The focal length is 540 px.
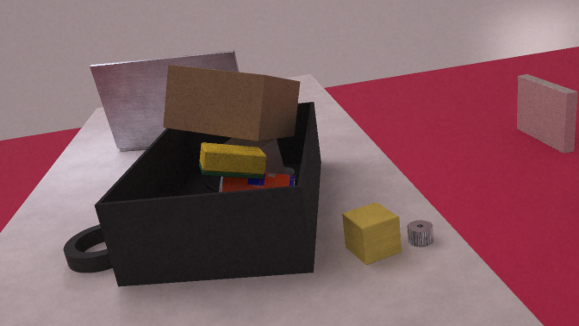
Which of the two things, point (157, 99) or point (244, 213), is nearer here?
point (244, 213)

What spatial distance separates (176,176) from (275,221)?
1.183 feet

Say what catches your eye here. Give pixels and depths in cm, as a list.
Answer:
- gear (420,233): 69.8 cm
- block (371,233): 66.9 cm
- box (230,103): 78.7 cm
- sponge (232,160): 74.5 cm

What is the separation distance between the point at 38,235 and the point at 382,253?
1.879 ft

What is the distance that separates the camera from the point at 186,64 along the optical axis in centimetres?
112.8

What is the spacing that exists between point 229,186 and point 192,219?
0.110 meters

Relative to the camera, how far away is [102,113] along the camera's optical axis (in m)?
1.642

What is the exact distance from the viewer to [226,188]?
0.765 meters

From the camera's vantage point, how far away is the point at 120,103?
1.198 meters

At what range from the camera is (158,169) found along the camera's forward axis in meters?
0.885

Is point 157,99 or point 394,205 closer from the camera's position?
point 394,205

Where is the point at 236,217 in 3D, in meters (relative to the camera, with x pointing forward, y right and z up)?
(0.662, -0.065, -0.067)

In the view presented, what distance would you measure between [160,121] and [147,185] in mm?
399

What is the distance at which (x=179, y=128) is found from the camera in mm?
817

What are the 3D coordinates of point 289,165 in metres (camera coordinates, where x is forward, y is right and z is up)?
(1.031, 0.001, -0.004)

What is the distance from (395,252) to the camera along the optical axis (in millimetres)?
693

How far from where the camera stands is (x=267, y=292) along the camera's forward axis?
2.151 feet
